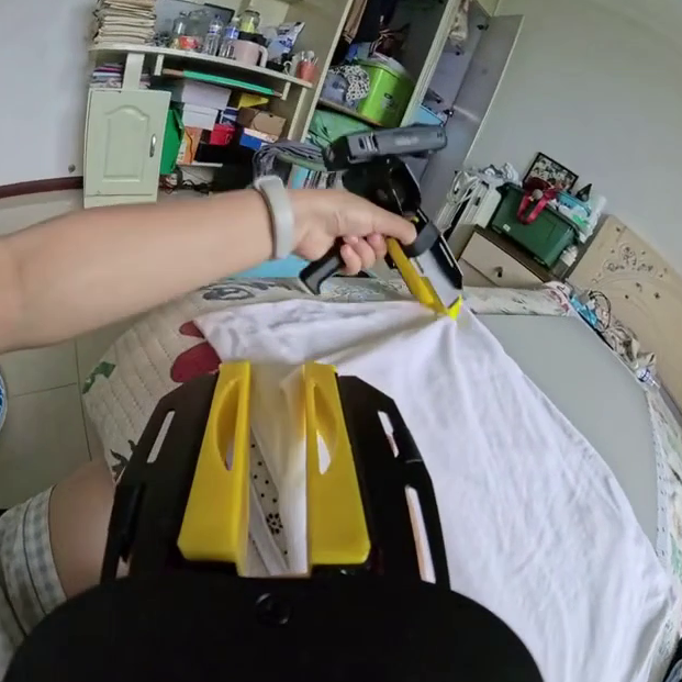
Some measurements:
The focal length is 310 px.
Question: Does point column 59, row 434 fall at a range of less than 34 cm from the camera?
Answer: no

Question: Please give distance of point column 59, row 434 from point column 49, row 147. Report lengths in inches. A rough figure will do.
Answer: Somewhere around 95 in.

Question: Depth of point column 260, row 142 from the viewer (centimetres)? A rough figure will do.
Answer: It's roughly 196 cm from the lens.

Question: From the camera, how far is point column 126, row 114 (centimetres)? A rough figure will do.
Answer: 126 cm from the camera.

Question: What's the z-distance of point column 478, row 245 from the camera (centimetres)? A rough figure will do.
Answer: Close to 223 cm.

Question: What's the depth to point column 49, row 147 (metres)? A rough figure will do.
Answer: I'd estimate 1.39 m.

